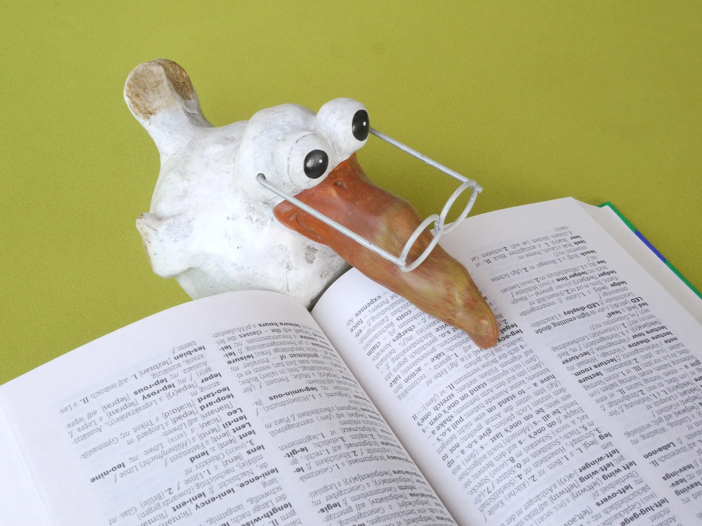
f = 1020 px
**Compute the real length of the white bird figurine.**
17.0 cm.

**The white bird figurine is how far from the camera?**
40.4 cm.

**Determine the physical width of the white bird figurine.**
8.6 cm.

